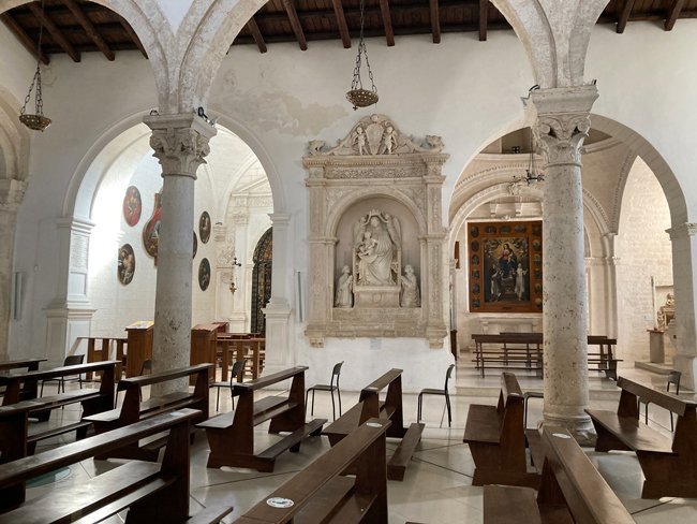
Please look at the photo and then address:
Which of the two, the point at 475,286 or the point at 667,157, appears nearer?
the point at 667,157

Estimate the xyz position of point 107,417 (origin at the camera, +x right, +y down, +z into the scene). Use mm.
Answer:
(-2175, 1400, 4918)

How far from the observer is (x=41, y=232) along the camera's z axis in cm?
1051

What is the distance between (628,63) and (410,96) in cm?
368

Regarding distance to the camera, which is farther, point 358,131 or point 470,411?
point 358,131

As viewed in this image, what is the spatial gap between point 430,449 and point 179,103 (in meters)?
4.93

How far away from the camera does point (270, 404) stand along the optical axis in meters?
5.77

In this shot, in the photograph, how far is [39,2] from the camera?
31.0 ft

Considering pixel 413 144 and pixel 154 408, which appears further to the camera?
pixel 413 144

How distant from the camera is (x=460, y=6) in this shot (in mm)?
9055

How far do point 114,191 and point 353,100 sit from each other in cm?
650

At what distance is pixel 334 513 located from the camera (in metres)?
3.02

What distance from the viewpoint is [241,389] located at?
4855 millimetres

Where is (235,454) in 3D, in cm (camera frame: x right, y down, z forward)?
(-100, 170, 480)

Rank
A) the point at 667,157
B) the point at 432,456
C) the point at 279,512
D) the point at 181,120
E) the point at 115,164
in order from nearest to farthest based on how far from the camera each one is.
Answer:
the point at 279,512, the point at 432,456, the point at 181,120, the point at 667,157, the point at 115,164

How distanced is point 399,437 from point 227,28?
17.4 feet

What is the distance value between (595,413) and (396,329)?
168 inches

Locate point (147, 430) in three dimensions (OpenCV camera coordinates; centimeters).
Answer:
(-116, 96, 313)

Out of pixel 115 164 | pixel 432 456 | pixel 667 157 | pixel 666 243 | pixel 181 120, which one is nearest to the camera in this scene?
pixel 432 456

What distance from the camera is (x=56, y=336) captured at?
10.2 metres

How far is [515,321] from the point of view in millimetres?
16281

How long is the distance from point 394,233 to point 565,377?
4.79 meters

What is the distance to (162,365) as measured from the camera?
630 centimetres
